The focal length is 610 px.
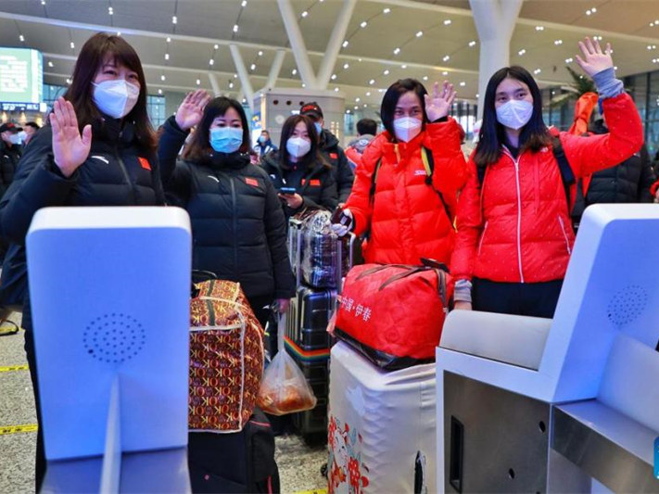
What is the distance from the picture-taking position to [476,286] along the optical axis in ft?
7.02

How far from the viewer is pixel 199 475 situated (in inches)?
60.8

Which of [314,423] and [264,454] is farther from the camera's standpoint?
[314,423]

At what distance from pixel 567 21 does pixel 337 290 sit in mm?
15911

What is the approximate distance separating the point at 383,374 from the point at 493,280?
1.74 ft

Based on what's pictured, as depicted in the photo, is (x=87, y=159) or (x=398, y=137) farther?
(x=398, y=137)

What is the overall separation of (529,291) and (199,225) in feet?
4.52

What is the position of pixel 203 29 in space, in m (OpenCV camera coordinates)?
(-3.76, -6.50, 18.15)

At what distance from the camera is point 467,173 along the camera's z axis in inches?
89.7

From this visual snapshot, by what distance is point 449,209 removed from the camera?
97.2 inches

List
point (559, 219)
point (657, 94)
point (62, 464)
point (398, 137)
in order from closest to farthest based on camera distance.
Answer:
1. point (62, 464)
2. point (559, 219)
3. point (398, 137)
4. point (657, 94)

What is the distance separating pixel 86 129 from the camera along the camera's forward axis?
1.35 meters

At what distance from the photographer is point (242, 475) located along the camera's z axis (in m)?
1.58

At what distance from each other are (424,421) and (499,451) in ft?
2.68

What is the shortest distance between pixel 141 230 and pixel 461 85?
28.3 metres

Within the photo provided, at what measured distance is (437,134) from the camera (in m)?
2.38

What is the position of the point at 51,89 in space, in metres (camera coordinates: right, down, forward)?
(-14.57, -8.26, 32.02)

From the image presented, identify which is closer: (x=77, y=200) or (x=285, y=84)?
(x=77, y=200)

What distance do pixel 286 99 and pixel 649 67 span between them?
47.3 ft

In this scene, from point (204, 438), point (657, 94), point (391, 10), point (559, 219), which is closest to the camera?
point (204, 438)

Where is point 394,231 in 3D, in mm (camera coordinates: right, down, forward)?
(264, -64, 2456)

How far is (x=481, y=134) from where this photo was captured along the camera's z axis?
221cm

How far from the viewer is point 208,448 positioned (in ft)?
5.07
